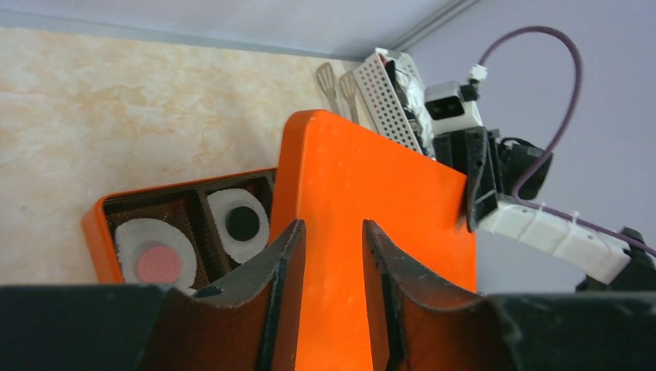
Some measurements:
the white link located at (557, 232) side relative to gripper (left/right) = right
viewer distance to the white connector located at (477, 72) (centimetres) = 39.0
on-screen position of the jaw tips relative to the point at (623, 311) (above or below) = above
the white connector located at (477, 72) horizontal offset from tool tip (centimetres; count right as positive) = 16.9
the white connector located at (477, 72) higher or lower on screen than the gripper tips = higher
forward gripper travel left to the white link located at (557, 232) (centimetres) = 15.8
